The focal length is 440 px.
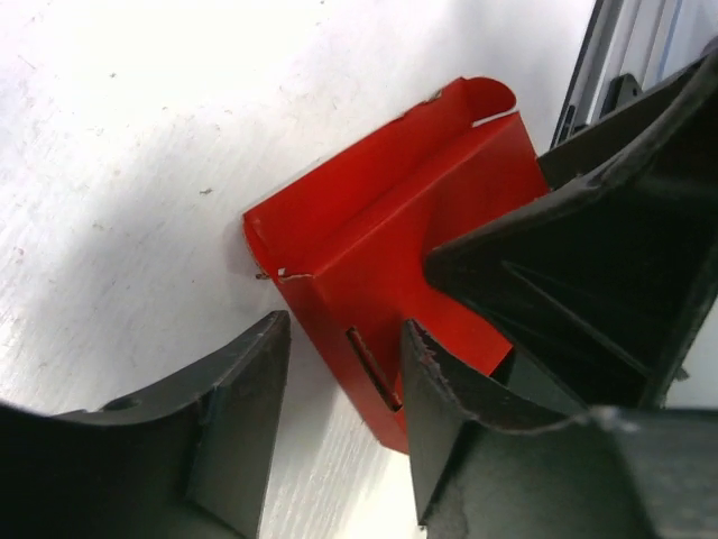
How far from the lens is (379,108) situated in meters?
0.179

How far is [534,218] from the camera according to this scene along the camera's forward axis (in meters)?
0.115

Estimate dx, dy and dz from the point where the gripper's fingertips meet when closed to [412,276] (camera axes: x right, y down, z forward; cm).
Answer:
(2.4, -1.6, 0.1)

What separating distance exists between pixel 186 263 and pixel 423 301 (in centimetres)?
7.8

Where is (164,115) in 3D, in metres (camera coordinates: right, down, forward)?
(-0.058, -0.048, 0.133)

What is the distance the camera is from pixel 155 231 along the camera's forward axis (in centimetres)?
13.1

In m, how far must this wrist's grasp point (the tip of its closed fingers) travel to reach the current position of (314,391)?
0.029

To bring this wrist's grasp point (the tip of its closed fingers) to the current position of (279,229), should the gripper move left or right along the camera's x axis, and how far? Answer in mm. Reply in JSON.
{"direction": "left", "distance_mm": 21}

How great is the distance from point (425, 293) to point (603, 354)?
0.188 ft

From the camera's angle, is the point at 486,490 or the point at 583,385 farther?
the point at 583,385

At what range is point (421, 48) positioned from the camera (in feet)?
0.630

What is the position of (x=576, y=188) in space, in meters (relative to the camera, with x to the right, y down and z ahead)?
(0.054, -0.021, 0.108)

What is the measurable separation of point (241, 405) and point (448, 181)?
0.352ft

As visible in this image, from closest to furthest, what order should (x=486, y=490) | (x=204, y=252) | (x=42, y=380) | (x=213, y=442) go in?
(x=486, y=490)
(x=213, y=442)
(x=42, y=380)
(x=204, y=252)

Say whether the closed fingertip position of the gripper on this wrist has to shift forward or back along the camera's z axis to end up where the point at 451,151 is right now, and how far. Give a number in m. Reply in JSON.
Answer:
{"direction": "forward", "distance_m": 0.034}

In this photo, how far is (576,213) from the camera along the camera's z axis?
104 mm

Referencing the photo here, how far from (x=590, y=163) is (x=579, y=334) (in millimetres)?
89

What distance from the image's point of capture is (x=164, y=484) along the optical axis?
61 mm

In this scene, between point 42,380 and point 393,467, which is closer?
point 42,380

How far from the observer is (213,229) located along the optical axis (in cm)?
14.1

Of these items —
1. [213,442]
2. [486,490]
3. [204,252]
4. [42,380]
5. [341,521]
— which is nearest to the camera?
[486,490]

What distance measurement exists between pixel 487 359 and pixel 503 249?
0.210ft

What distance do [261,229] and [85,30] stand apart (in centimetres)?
7.4

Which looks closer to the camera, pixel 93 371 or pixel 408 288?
pixel 93 371

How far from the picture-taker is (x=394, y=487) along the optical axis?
18.0 cm

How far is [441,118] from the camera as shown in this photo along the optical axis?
0.636ft

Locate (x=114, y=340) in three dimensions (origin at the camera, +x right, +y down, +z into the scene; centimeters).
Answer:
(-6.9, 1.9, 12.5)
